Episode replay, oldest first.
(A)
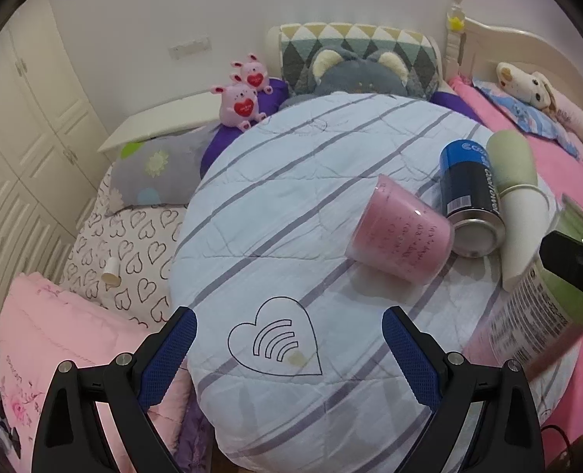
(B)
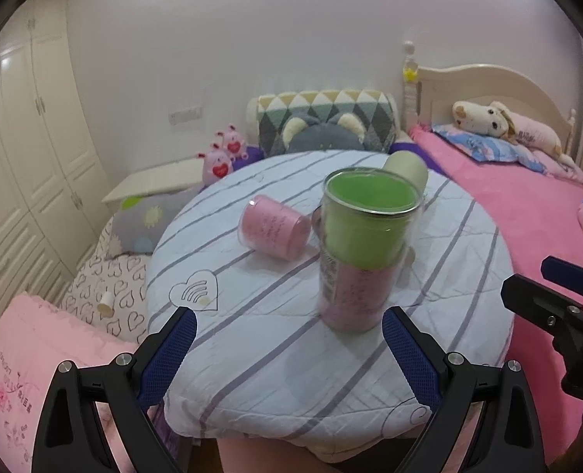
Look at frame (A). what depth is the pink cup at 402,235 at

about 146 mm

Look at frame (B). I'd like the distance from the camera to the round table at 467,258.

about 248 mm

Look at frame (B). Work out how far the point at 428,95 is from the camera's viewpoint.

about 995 mm

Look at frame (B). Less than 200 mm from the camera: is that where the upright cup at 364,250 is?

yes

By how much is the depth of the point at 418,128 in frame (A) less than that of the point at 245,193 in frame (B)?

133 mm

